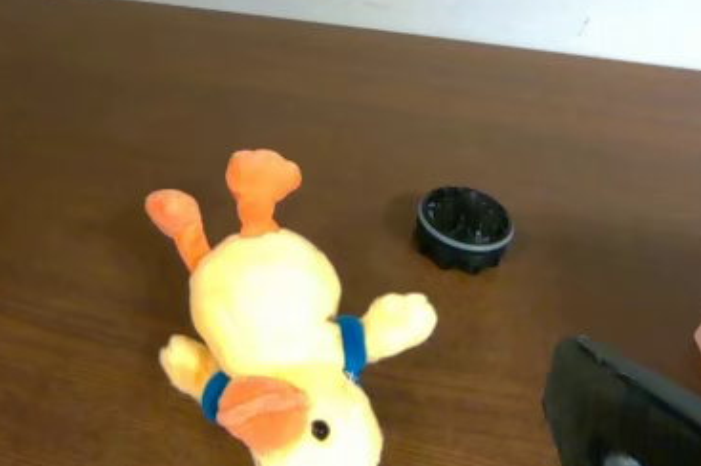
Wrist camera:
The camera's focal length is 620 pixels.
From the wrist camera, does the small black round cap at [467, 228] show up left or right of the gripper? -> right
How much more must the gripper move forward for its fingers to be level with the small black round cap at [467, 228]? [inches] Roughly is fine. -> 9
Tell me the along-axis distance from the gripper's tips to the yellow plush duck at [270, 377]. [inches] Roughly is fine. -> 4
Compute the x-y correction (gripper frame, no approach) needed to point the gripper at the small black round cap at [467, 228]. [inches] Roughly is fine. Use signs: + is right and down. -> [5, 5]
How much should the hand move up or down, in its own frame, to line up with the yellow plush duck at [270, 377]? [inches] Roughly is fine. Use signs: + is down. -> 4
